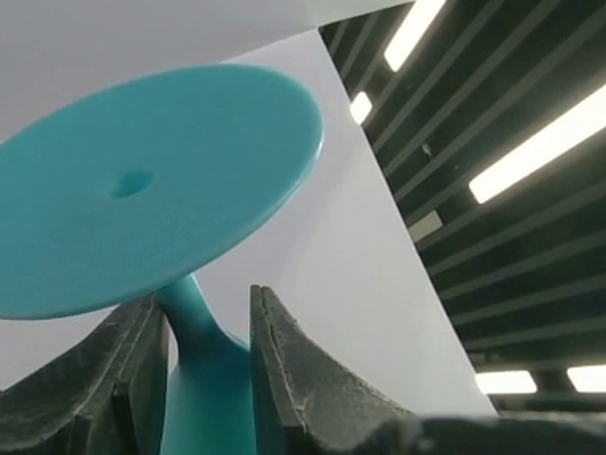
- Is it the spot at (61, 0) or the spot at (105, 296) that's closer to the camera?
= spot at (105, 296)
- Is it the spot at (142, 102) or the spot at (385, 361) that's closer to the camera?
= spot at (142, 102)
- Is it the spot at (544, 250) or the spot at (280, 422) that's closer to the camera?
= spot at (280, 422)
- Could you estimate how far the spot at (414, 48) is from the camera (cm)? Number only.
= 286.0
